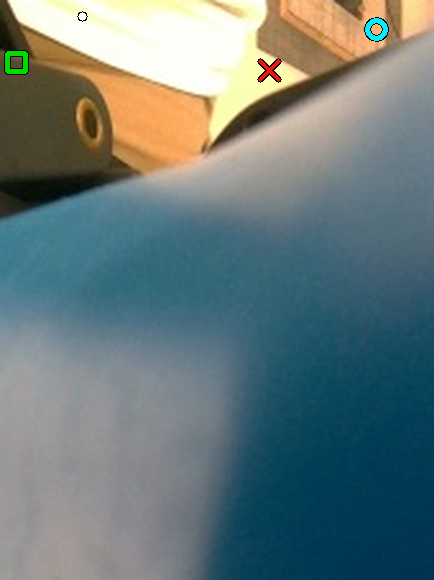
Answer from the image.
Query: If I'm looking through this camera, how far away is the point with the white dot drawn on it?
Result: 36.7 cm
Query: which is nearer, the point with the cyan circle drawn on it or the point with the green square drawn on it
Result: the point with the green square drawn on it
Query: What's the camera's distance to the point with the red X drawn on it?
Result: 139.7 cm
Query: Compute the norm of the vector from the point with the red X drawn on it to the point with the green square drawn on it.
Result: 142.3 cm
